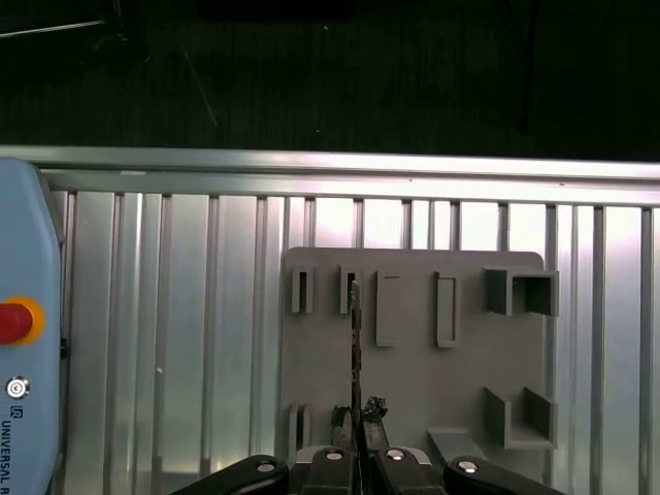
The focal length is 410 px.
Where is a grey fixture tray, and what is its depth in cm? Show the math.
Location: (452, 319)
Edge pixels: (281, 355), (542, 365)
Apparent span = sqrt((542 - 281)^2 + (365 - 355)^2) = 261 px
Real span: about 20.8 cm
Distance = focal length * real span / apparent span = 410 * 20.8 / 261 = 32.7 cm
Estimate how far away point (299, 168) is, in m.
0.333
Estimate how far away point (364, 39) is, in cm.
110.1
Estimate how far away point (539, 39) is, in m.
1.102
